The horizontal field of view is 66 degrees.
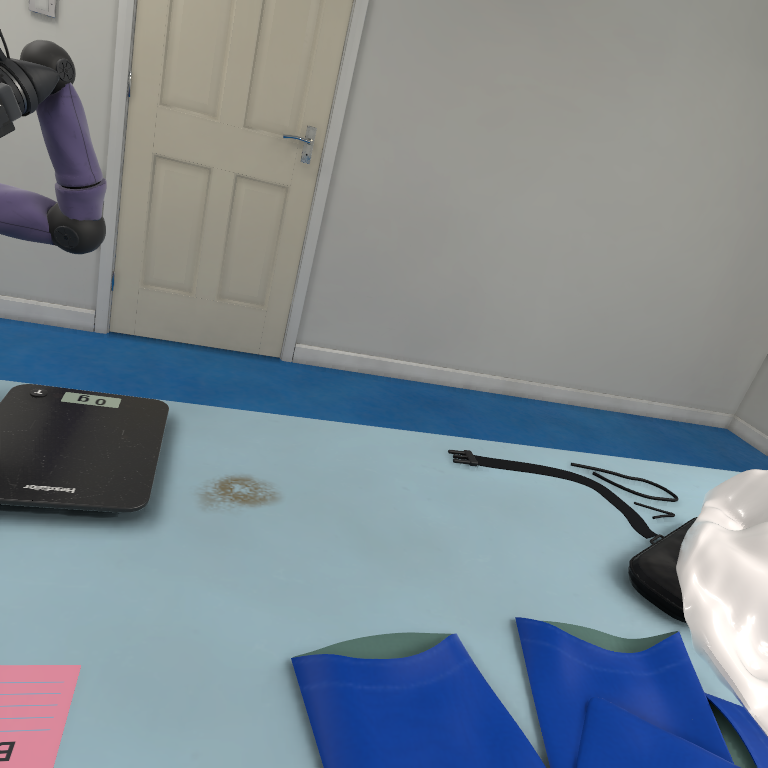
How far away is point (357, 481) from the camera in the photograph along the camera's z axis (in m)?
0.70

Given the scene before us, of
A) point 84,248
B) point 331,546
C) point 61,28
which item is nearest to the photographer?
point 331,546

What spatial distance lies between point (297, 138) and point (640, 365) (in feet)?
7.53

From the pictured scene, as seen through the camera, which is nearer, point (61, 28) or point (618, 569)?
point (618, 569)

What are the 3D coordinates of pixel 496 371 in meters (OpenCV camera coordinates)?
(0.619, -0.069, 3.234)

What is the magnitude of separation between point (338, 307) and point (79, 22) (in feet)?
4.91

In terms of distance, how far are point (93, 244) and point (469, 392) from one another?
2471mm

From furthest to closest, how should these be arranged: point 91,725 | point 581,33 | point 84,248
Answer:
1. point 581,33
2. point 84,248
3. point 91,725

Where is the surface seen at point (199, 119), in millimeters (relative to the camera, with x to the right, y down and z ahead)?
(-753, -1079, 2399)

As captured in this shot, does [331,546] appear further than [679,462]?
No

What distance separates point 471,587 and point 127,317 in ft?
8.18

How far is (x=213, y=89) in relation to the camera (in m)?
2.37

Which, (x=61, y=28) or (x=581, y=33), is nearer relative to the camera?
(x=61, y=28)

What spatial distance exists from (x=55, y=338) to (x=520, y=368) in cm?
228.7

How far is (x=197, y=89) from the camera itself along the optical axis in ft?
7.73

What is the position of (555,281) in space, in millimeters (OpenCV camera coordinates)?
(897, -536, 3074)

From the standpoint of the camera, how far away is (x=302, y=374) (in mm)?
2827

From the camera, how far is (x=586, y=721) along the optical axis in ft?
1.50

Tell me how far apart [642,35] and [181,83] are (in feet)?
6.63

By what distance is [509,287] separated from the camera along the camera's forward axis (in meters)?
3.03

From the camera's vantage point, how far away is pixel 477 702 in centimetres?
44.5

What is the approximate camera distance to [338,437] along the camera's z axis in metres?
0.79

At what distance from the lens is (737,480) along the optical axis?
81.3cm
